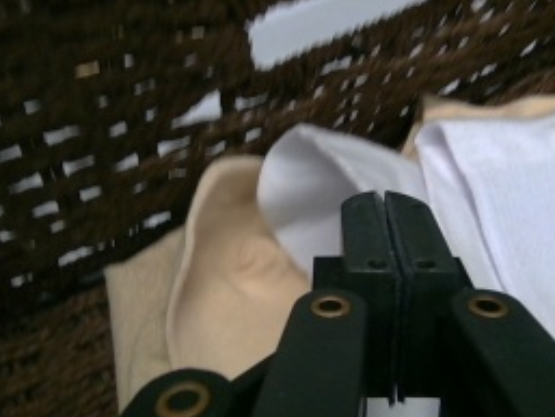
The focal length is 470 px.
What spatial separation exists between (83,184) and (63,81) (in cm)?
3.7

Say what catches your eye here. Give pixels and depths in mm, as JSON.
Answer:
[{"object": "white cloth", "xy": [545, 214], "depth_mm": 162}, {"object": "white label", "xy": [344, 5], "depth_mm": 150}, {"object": "beige cloth", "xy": [232, 292], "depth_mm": 156}]

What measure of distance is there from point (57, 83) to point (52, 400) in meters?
0.105

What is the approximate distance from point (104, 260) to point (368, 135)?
0.392 feet

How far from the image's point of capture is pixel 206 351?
14.4 centimetres

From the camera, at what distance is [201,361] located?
5.59 inches

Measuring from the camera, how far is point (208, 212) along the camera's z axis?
6.11 inches

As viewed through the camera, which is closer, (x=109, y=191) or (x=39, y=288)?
(x=109, y=191)

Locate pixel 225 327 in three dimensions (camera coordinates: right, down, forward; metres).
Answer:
(-0.015, 0.037, 0.148)

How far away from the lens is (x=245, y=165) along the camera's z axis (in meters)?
0.164

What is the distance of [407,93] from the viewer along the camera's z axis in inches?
7.75

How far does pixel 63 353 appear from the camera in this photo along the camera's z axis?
0.173m

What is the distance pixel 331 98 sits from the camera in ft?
0.571

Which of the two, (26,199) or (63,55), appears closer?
(63,55)

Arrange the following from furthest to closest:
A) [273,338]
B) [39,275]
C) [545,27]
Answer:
[545,27] → [39,275] → [273,338]

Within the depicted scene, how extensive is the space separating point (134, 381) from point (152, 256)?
0.048 meters

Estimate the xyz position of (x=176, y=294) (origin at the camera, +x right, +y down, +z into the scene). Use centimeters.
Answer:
(-2.9, 2.5, 14.2)

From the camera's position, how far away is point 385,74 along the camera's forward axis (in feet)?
0.589
